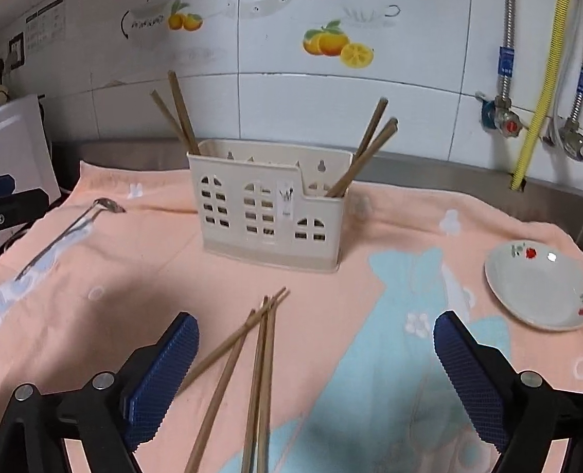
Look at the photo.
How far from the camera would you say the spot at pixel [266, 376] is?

279 mm

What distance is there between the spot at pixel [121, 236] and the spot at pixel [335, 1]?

475 mm

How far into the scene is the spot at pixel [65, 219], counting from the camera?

465 mm

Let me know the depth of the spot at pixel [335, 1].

343 mm

